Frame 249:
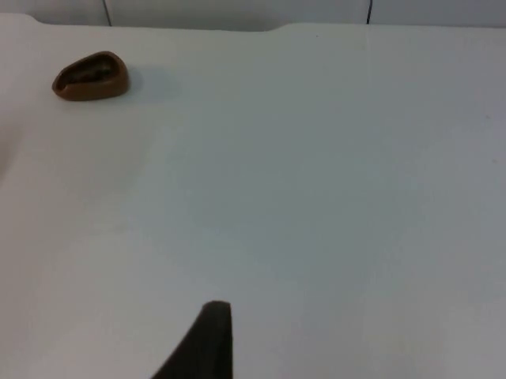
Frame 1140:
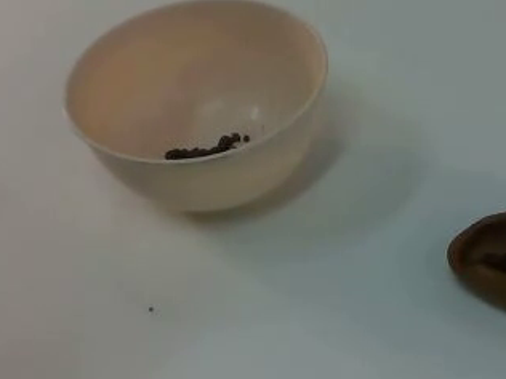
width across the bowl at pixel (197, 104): 140 mm
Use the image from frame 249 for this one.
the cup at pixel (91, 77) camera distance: 612 mm
